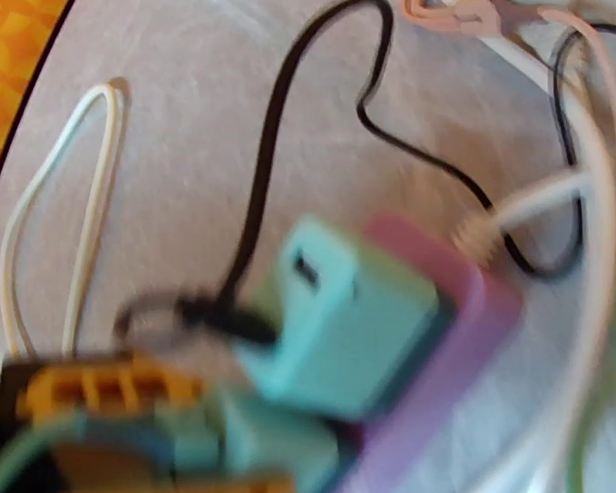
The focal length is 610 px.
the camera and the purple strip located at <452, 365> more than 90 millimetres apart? yes
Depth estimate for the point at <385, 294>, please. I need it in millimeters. 138 millimetres
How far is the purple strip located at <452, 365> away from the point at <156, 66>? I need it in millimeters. 289 millimetres
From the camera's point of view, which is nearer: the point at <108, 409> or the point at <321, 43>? the point at <108, 409>
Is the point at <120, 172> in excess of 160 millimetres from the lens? yes
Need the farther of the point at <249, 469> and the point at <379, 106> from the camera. the point at <379, 106>
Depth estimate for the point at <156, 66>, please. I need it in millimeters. 371 millimetres
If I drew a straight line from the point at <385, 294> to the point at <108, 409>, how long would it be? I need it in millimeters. 76 millimetres
